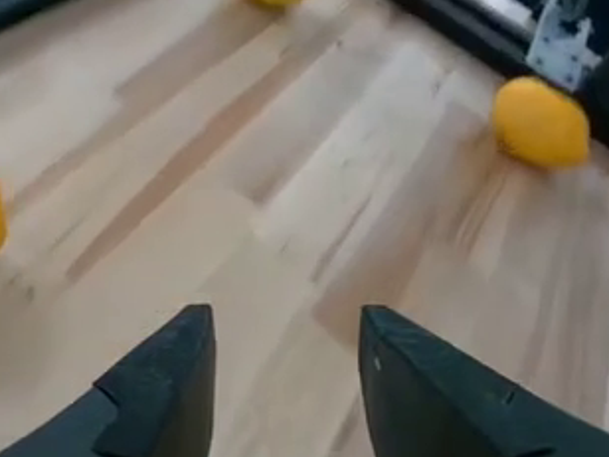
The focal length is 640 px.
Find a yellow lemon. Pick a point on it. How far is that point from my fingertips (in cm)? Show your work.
Where the fingertips would meet: pixel (294, 339), depth ≈ 11.0 cm
Yellow lemon: pixel (536, 113), depth ≈ 47.4 cm
Ahead = object depth − fingertip depth = 47.4 − 11.0 = 36.4 cm
Right of the fingertips ≈ 21.4 cm
Down from the fingertips ≈ -10.3 cm
Straight-line distance = √(ahead² + right² + down²) = √(36.4² + 21.4² + (-10.3)²) = 43.5 cm
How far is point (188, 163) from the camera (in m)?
0.362
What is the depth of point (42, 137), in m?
0.334
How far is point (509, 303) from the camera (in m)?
0.388
